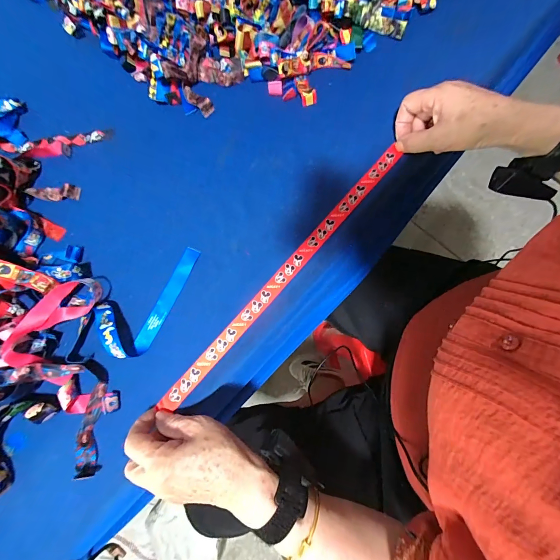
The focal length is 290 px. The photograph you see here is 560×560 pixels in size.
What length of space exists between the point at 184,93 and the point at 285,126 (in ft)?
0.538

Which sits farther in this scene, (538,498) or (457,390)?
(457,390)

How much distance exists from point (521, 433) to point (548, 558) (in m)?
0.062

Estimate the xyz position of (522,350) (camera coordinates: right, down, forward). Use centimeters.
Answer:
(18.4, 5.3, 22.3)

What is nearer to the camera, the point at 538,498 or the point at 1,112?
the point at 538,498

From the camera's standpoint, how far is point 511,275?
0.258 metres

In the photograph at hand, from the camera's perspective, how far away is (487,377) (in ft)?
0.731

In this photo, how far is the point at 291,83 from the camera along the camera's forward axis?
0.423 m

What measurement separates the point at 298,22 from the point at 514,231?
1126 mm

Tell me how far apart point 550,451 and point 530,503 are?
0.109 ft

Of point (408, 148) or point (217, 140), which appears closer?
point (408, 148)

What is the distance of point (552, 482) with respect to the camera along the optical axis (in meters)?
0.165

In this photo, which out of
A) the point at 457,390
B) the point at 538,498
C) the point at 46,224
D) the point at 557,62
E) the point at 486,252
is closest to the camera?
the point at 538,498

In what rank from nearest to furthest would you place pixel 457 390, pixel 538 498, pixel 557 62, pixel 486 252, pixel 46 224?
pixel 538 498 → pixel 457 390 → pixel 46 224 → pixel 486 252 → pixel 557 62

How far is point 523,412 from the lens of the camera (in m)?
0.196

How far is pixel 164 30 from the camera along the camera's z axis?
0.443 meters

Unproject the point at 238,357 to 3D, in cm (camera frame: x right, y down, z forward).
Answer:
(-5.4, 10.0, 37.9)

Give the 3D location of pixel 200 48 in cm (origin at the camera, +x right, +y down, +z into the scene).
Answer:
(-11.4, -33.4, 42.5)

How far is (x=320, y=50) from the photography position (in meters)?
0.439

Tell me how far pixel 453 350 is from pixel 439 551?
0.482 feet

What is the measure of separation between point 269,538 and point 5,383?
323mm

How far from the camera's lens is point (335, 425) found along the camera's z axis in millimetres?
471

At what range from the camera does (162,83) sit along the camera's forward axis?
1.430ft
